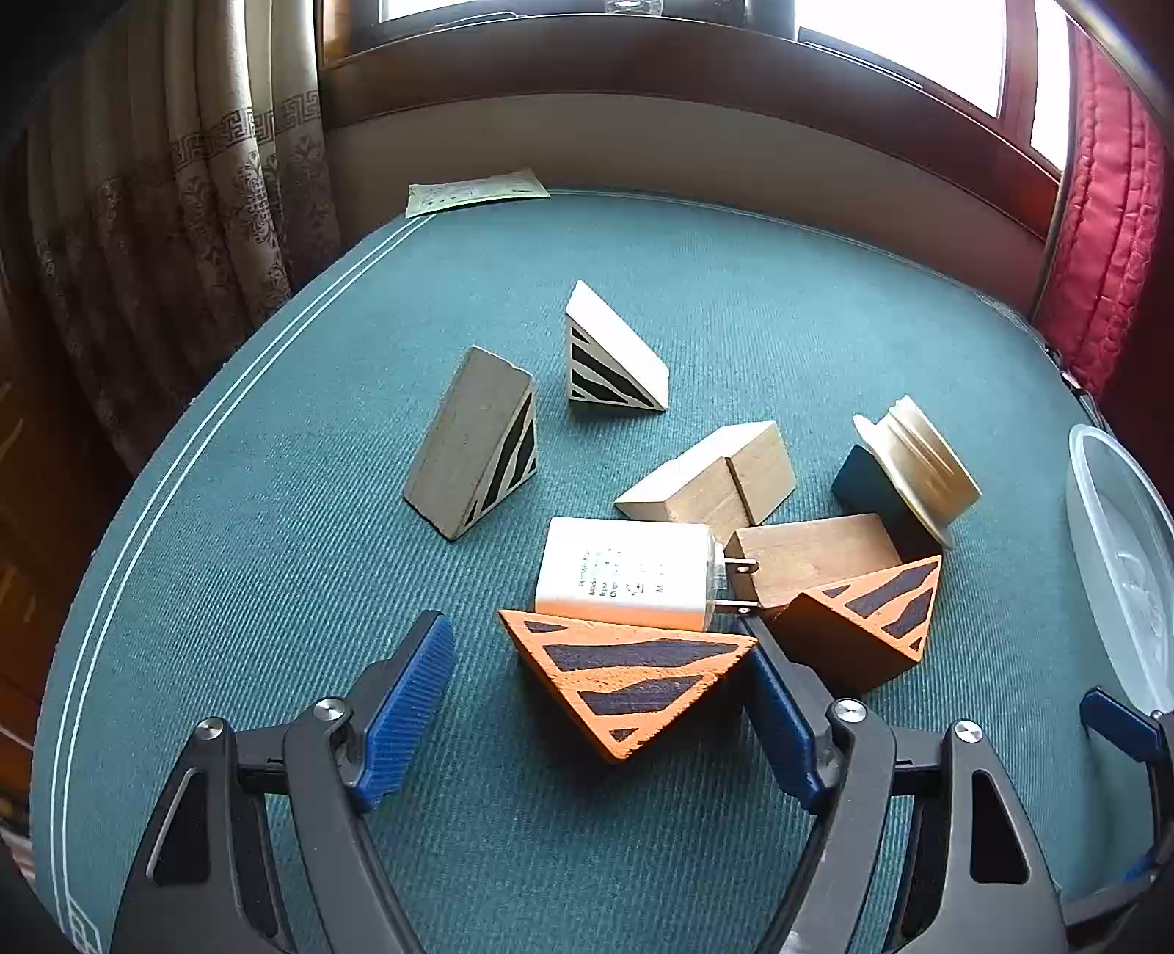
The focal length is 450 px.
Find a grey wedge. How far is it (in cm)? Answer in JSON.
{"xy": [478, 441], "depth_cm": 13.5}
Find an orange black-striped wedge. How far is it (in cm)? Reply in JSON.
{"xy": [632, 679], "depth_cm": 8.3}
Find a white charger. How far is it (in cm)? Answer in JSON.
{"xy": [624, 573], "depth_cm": 11.1}
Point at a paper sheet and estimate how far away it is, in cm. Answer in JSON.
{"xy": [478, 193], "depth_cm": 37.6}
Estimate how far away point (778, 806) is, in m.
0.091
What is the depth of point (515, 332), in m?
0.216
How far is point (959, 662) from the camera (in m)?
0.112
